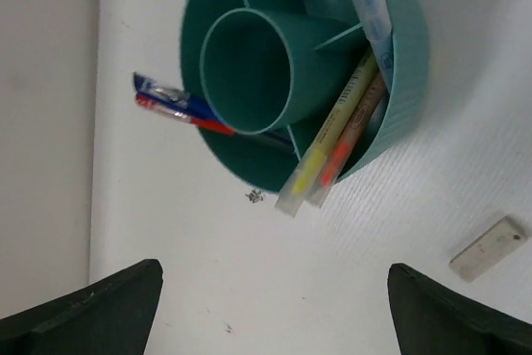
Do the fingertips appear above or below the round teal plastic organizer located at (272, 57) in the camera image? below
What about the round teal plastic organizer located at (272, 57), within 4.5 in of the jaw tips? no
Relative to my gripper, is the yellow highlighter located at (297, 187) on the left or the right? right
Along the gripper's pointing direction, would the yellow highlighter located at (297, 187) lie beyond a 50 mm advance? yes
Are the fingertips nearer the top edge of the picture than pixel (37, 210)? no
